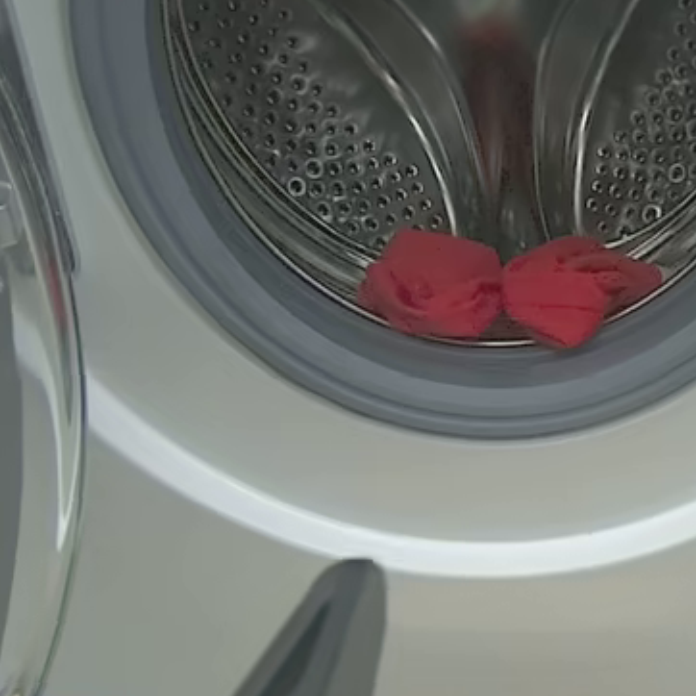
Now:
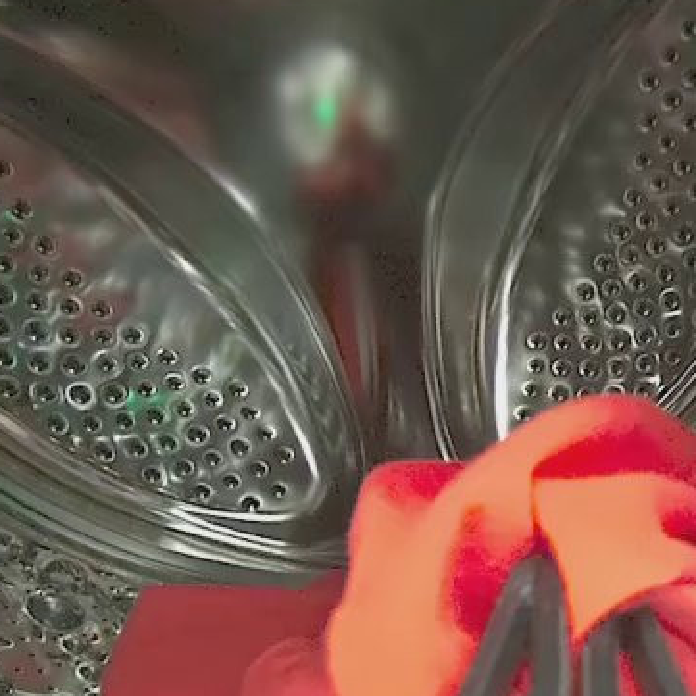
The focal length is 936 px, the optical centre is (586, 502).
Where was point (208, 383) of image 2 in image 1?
[391, 165]
